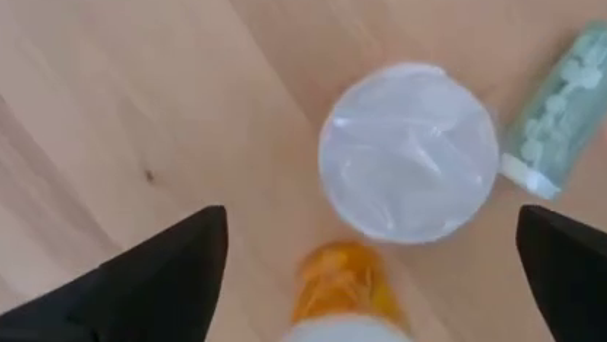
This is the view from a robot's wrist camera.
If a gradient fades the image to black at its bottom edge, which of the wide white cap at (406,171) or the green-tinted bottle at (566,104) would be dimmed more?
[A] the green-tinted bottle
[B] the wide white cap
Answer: B
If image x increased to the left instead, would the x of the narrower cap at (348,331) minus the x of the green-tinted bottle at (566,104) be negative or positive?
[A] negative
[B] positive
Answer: B
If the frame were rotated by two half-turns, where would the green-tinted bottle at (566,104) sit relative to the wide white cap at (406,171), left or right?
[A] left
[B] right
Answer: B
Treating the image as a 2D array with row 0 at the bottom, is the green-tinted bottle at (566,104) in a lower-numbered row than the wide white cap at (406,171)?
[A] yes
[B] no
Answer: B
